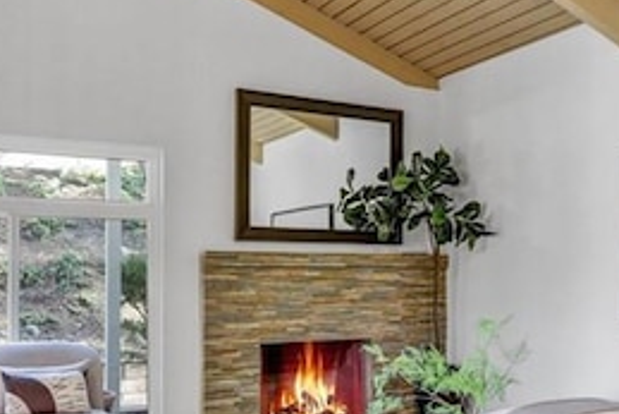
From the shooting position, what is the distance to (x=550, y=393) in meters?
5.15

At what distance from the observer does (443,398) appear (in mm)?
5958

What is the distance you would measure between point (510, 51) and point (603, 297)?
6.53ft

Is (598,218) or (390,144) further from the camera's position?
(390,144)

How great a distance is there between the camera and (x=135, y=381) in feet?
17.5

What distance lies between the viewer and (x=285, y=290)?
18.8 ft

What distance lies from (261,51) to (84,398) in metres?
2.84

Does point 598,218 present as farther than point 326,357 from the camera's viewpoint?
No

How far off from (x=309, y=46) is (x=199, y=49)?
857 mm

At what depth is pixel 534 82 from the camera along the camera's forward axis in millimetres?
5498

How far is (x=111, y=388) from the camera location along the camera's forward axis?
526 centimetres

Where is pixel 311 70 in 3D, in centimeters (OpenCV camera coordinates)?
(4, -101, 605)

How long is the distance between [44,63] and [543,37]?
10.9 ft

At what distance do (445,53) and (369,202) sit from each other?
1289mm

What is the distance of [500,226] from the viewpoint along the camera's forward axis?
5.77 metres

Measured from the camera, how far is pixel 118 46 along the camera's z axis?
215 inches

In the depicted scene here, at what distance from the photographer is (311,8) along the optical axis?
19.7ft

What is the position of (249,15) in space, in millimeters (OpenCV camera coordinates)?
(-406, -1365, 5871)

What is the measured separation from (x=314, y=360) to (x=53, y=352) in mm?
2124

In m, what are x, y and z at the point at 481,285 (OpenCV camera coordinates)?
(1.37, 0.63, 6.00)
